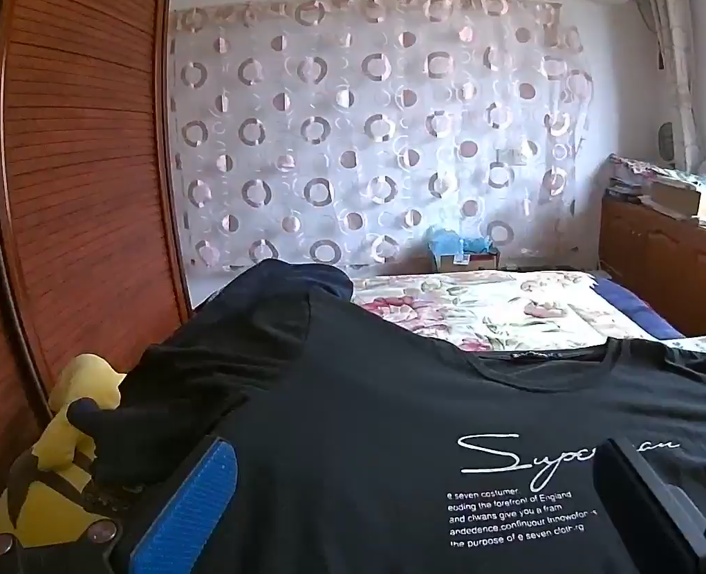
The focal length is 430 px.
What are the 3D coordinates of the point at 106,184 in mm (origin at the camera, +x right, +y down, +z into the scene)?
(-583, -247, 868)

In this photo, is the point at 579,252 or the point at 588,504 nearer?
the point at 588,504

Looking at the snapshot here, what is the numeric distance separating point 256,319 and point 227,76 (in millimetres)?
1937

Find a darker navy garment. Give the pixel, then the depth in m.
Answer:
[285, 277], 0.426 m

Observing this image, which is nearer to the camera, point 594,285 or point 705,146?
point 594,285

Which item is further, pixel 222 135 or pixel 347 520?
pixel 222 135

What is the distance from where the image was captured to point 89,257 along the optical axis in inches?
31.44

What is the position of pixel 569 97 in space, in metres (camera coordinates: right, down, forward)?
(1.071, -1.009, 1.853)

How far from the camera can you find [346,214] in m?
2.081

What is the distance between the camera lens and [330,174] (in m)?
2.027

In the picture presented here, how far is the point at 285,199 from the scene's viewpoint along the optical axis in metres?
2.065

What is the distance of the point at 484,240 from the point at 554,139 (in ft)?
2.176

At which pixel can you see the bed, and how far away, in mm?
(514, 308), 1161 mm

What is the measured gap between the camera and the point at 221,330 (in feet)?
1.161

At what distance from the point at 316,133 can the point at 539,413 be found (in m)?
1.874

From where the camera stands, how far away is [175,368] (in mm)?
300

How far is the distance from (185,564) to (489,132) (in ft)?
7.066

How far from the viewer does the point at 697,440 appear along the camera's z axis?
0.256 metres

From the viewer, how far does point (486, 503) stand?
241 millimetres
